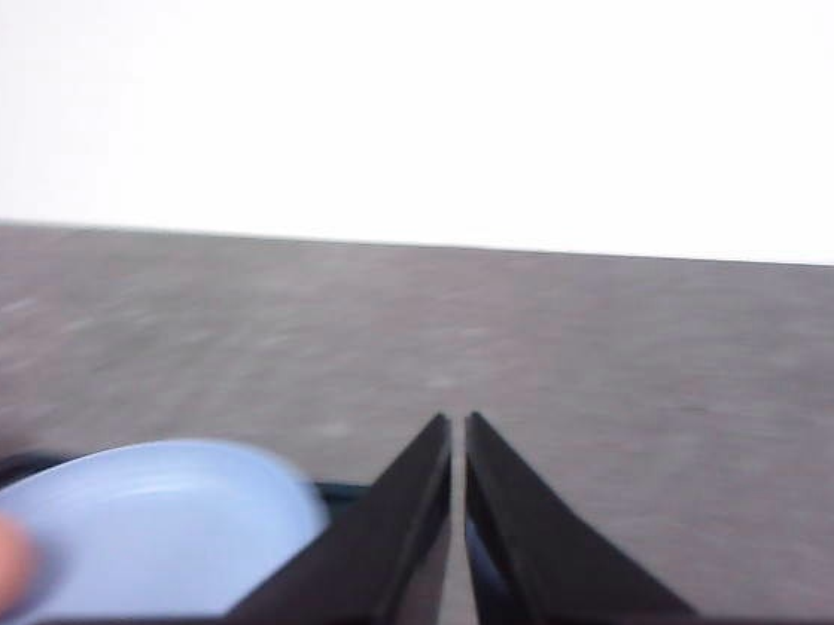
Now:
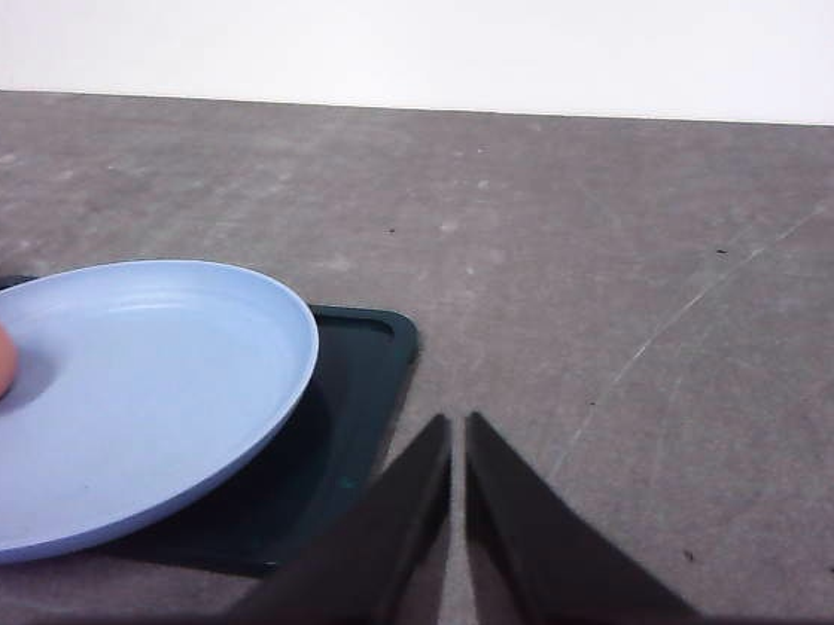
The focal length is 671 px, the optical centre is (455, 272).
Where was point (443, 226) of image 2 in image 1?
[434, 383]
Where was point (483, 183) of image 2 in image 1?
[472, 332]
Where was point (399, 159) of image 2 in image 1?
[392, 304]
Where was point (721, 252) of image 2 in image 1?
[691, 409]
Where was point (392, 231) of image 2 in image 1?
[386, 389]
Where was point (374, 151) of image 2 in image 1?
[368, 294]
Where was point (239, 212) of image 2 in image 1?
[241, 368]
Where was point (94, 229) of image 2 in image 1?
[103, 391]
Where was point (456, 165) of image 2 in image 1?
[445, 310]
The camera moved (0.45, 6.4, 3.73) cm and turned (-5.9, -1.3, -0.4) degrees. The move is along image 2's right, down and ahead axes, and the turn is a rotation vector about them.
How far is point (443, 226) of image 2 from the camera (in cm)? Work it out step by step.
In image 1: (434, 383)
Lens distortion: small
Without the rotation = (434, 383) rotated by (5.9, 1.3, 0.4) degrees = (449, 313)
Disparity in y = 313 - 226 = 87 px
Pixels from centre = 313 - 272 = 41 px
Depth = (focal length * move down - pixels from centre * move ahead) / disparity = (671 * 6.4 - 41 * 3.73) / 87 = (4294.4 - 152.93) / 87 = 4141.47 / 87 = 47.6 cm
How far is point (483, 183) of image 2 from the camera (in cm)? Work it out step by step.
In image 1: (472, 332)
Lens distortion: small
Without the rotation = (472, 332) rotated by (5.9, 1.3, 0.4) degrees = (487, 263)
Disparity in y = 263 - 183 = 80 px
Pixels from centre = 263 - 272 = -9 px
Depth = (focal length * move down - pixels from centre * move ahead) / disparity = (671 * 6.4 - (-9) * 3.73) / 80 = (4294.4 - (-33.57)) / 80 = 4327.97 / 80 = 54.1 cm
